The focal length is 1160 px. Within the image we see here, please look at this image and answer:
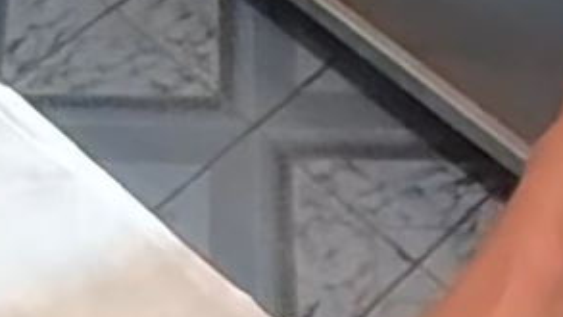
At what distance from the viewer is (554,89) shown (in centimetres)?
163.9

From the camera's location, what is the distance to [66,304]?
64.2 centimetres

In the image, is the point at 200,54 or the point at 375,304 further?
the point at 200,54

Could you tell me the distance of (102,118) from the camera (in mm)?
1618

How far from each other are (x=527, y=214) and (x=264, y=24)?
1.355m

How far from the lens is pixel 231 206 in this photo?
1.573 metres

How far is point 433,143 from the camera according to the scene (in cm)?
164.7

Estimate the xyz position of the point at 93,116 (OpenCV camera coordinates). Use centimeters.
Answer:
(-26.5, -6.0, 161.9)

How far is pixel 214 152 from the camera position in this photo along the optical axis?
1603mm

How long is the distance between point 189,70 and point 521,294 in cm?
132.4

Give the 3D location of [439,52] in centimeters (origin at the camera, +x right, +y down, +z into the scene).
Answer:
(21.5, -14.5, 163.8)

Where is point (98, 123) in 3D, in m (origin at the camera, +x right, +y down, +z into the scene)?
(-0.255, -0.049, 1.608)

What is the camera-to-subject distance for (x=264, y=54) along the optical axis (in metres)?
1.702

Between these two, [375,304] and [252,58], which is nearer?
[375,304]

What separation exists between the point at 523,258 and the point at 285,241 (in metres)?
1.176

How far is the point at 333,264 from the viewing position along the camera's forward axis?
154.7cm

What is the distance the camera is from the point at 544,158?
40.3cm

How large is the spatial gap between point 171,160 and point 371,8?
344 mm

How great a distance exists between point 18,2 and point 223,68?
32.7cm

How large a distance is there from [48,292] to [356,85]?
3.517ft
